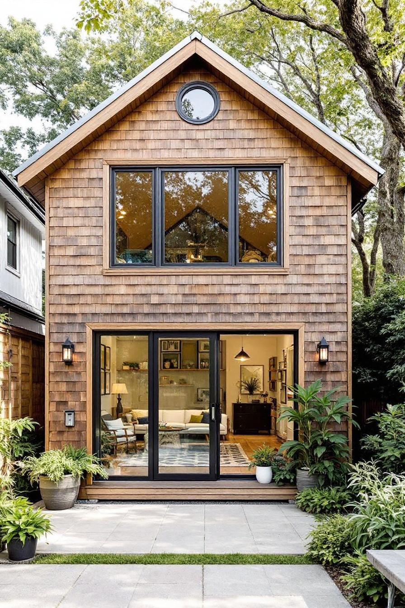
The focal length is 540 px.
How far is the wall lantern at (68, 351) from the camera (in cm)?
738.3
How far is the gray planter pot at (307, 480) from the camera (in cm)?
700.4
